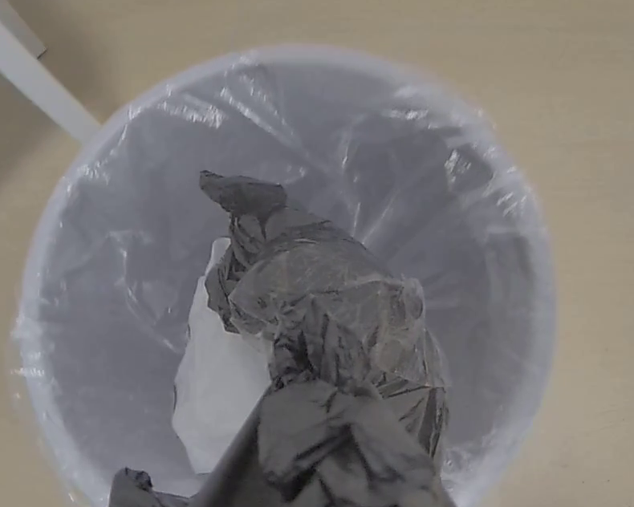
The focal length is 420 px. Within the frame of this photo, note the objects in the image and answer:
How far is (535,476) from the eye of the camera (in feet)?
1.094

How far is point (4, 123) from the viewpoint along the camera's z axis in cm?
52.9

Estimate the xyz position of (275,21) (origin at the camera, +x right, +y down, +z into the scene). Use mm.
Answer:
(-56, -310, 502)

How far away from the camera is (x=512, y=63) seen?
435mm

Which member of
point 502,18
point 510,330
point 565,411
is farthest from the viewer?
point 502,18

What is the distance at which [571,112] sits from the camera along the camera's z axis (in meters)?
0.409

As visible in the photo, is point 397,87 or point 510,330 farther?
point 397,87

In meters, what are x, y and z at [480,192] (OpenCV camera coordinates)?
(0.069, -0.024, 0.167)

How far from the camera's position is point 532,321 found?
0.143 metres

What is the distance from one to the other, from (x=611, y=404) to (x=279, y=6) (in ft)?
2.003

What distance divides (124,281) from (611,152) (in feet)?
1.567

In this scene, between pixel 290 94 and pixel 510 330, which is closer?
pixel 510 330

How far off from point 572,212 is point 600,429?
0.210 m

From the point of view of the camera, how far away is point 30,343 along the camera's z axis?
165 mm

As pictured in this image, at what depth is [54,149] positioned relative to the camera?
49.7 centimetres

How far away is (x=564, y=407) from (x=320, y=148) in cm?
32.7

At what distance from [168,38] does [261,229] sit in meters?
0.530

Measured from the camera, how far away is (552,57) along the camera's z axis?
16.90 inches

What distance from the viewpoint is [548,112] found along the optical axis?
0.413 meters

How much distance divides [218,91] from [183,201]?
66 mm

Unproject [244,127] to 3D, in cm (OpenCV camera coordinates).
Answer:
(-3.8, -6.4, 20.7)

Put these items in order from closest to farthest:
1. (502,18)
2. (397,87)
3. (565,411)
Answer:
(397,87)
(565,411)
(502,18)

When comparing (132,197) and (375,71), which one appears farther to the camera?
(132,197)
